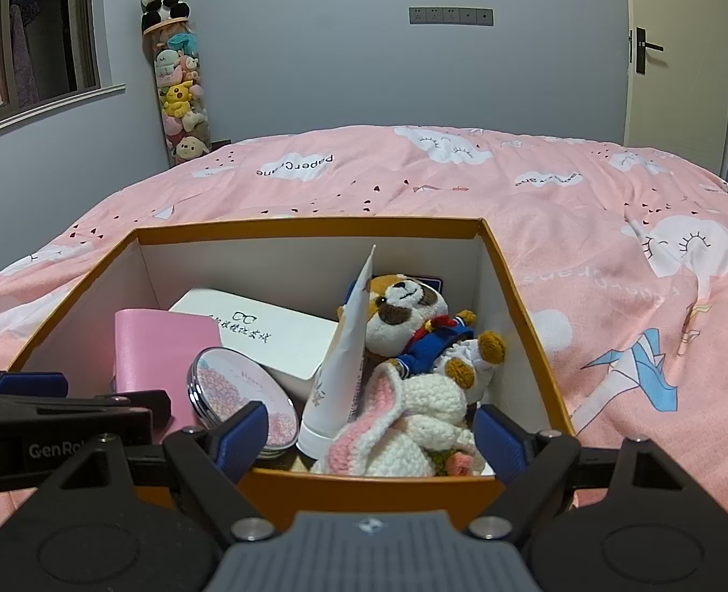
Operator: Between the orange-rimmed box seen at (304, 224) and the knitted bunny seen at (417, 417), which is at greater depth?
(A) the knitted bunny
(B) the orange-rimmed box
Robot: B
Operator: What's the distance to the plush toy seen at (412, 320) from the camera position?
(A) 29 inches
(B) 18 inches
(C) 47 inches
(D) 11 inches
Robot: D
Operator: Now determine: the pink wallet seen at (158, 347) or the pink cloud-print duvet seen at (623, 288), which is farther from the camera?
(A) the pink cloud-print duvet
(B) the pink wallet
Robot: A
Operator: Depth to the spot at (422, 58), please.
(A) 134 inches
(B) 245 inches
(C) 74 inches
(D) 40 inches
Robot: C
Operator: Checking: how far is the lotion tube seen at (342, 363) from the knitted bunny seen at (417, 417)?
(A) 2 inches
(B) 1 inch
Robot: A
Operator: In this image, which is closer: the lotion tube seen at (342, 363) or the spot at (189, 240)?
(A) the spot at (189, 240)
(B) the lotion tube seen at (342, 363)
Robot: B
